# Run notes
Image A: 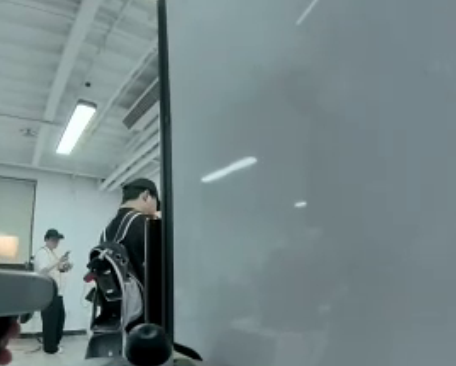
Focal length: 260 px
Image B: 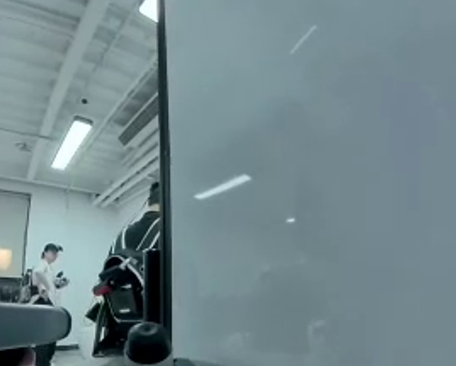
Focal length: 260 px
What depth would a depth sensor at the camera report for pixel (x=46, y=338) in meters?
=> about 0.11 metres
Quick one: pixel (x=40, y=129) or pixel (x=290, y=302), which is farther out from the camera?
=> pixel (x=40, y=129)
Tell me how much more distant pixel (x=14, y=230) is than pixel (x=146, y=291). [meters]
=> about 2.61 metres
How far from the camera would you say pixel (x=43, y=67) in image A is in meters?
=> about 1.96 metres
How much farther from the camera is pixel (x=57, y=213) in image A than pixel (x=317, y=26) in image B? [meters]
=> 3.02 metres
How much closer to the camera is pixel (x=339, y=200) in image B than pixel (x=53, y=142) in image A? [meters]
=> 2.84 metres
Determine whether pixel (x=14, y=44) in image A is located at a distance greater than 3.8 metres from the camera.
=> no
